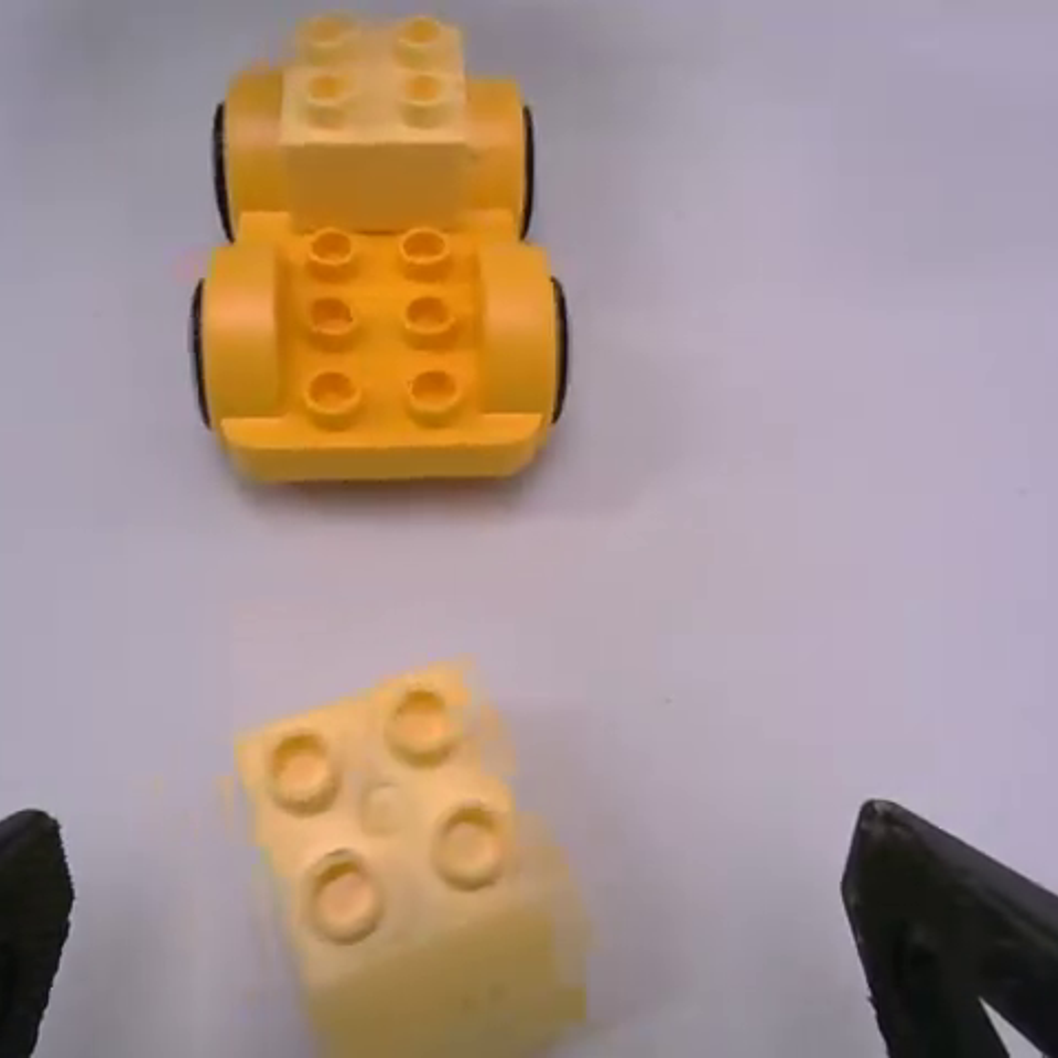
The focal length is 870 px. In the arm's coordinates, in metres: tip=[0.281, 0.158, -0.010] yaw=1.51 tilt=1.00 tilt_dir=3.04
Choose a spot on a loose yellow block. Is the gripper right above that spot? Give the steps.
Loose yellow block: at (424, 895)
Spot straight below the gripper: (451, 864)
Gap right in the image ≈ -0.004 m
Gap up in the image ≈ -0.003 m
Image right, in the arm's axes = (cos(yaw), sin(yaw)) = (cos(1.51), sin(1.51)) = (0.061, 0.998)
Image up, in the arm's axes = (-sin(yaw), cos(yaw)) = (-0.998, 0.061)
Move = gap right · image right + gap up · image up = -0.004 · (0.061, 0.998) + (-0.003) · (-0.998, 0.061) = (0.003, -0.004) m
Goal = tip + move = (0.281, 0.158) + (0.003, -0.004) = (0.284, 0.154) m
Length of the move = √(0.003² + (-0.004)²) = 0.005 m
Lined up (within 0.02 m)? 0.005 < 0.02, so yes
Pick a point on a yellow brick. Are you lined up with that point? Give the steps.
Yellow brick: at (375, 153)
Spot straight below the gripper: (451, 864)
Gap right in the image ≈ -0.014 m
Gap up in the image ≈ 0.110 m
Image right, in the arm's axes = (cos(yaw), sin(yaw)) = (cos(1.51), sin(1.51)) = (0.061, 0.998)
Image up, in the arm's axes = (-sin(yaw), cos(yaw)) = (-0.998, 0.061)
Move = gap right · image right + gap up · image up = -0.014 · (0.061, 0.998) + 0.110 · (-0.998, 0.061) = (-0.111, -0.007) m
Goal = tip + move = (0.281, 0.158) + (-0.111, -0.007) = (0.170, 0.151) m
Length of the move = √((-0.111)² + (-0.007)²) = 0.111 m
Lined up (within 0.02 m)? 0.111 ≥ 0.02, so no
